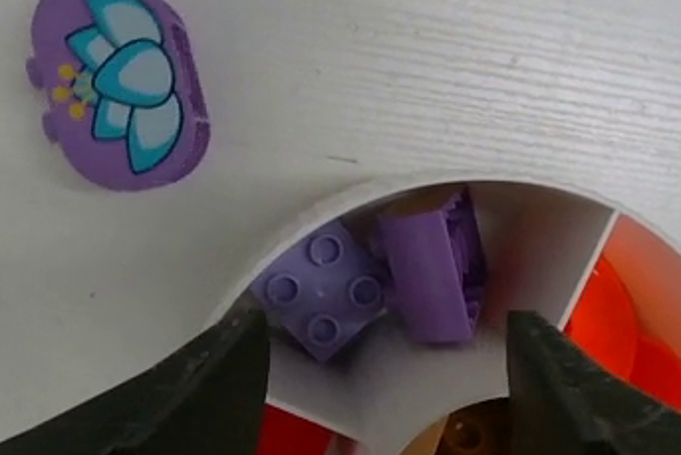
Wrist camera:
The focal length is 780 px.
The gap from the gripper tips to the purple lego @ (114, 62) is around 4.8 inches.
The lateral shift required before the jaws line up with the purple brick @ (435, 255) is 0.4 inches to the right.
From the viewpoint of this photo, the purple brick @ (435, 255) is 7.2 inches away.
